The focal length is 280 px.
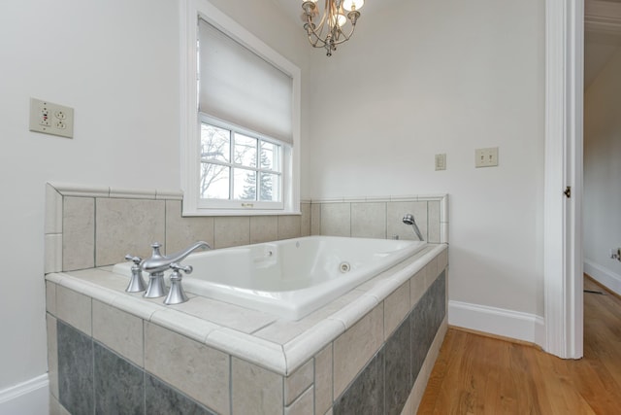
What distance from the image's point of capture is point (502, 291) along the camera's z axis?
1.72 meters

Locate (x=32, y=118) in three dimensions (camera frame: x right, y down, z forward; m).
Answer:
(-0.99, -0.32, 0.99)

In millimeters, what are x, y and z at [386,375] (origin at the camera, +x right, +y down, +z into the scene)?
(217, 477, 789)

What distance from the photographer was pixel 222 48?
1669 millimetres

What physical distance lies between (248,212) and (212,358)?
134 cm

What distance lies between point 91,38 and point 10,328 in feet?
3.70

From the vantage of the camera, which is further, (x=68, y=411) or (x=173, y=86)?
(x=173, y=86)

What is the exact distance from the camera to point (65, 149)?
1070 millimetres

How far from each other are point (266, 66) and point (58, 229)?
5.20ft

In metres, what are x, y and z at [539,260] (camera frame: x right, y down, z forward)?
(1.33, 0.31, 1.61)

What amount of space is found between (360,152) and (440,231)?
85cm

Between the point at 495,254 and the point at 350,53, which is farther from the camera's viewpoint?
the point at 350,53

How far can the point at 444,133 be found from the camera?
189cm

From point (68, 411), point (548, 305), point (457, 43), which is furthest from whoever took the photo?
point (457, 43)

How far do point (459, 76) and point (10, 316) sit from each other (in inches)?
99.9

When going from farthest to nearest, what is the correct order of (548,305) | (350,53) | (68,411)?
1. (350,53)
2. (548,305)
3. (68,411)

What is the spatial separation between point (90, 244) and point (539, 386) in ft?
6.65

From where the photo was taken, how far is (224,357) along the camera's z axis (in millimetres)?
507

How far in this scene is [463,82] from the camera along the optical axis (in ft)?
6.01

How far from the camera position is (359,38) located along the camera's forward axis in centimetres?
224

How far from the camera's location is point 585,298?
2379 mm

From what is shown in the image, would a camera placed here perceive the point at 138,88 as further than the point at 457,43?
No

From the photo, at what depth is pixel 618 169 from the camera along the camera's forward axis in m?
2.72
